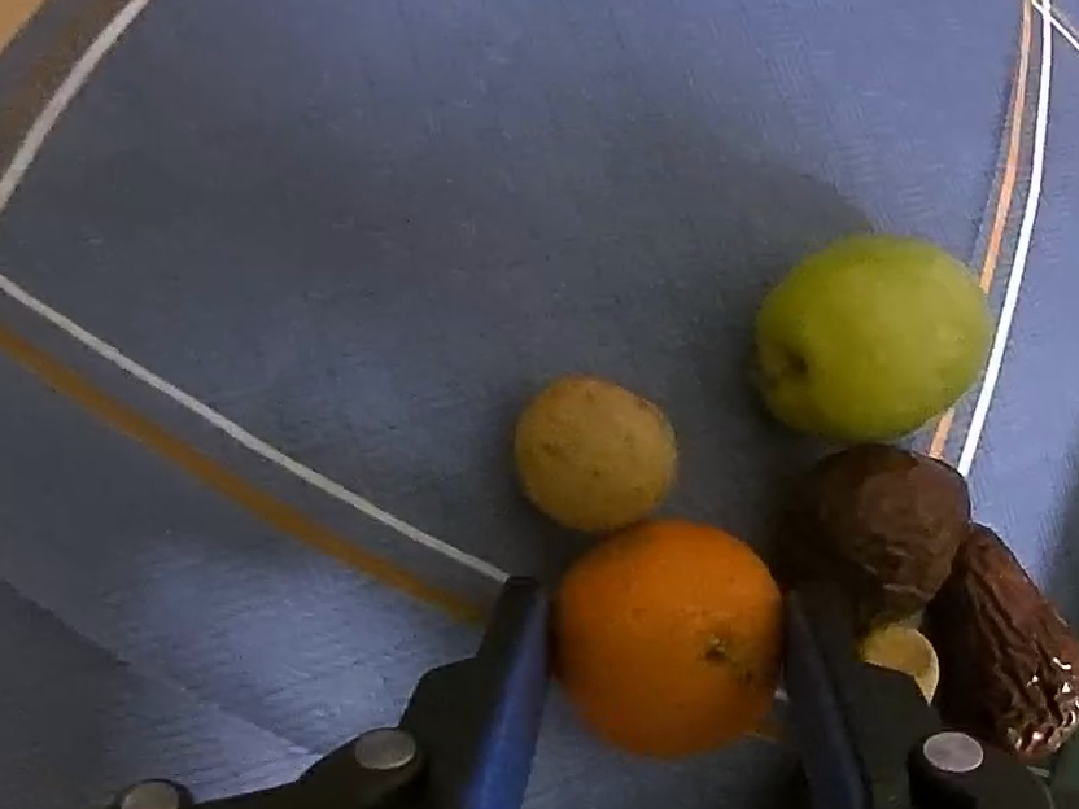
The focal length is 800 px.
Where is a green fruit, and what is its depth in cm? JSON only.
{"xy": [869, 337], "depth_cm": 13.2}
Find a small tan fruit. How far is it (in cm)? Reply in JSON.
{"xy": [597, 454], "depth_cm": 12.0}
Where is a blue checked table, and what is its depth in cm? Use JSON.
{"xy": [257, 205], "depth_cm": 12.0}
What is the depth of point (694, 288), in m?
0.15
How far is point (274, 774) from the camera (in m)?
0.11
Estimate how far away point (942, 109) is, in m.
0.19
